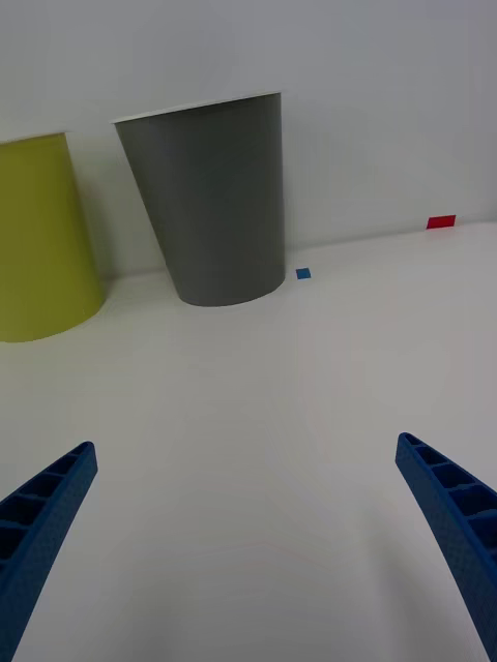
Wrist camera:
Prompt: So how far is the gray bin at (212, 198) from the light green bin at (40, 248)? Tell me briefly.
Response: Best guess: 0.214 m.

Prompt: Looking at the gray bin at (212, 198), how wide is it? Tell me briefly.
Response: 0.169 m wide.

